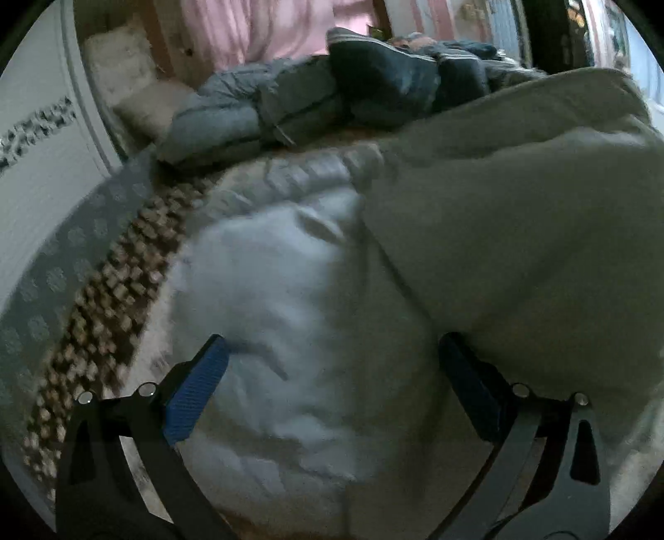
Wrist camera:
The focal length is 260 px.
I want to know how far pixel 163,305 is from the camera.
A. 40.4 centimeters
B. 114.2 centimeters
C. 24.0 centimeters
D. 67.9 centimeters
A
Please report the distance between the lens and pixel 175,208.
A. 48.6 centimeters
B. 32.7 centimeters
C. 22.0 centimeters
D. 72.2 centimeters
D
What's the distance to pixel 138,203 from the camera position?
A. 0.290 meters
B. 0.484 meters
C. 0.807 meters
C
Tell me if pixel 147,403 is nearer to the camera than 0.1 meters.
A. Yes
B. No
A
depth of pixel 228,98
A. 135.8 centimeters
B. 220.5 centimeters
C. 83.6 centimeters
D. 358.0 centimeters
C
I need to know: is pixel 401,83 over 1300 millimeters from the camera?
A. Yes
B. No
B
